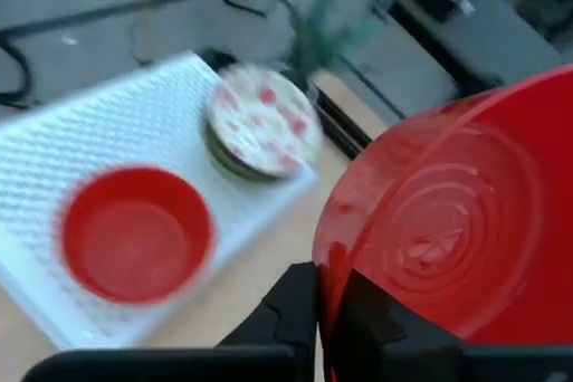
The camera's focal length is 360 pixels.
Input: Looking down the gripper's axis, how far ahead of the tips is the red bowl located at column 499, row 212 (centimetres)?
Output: Approx. 3.3 cm.
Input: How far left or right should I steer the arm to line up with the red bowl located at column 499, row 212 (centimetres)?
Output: Best guess: 7.5 cm to the right.
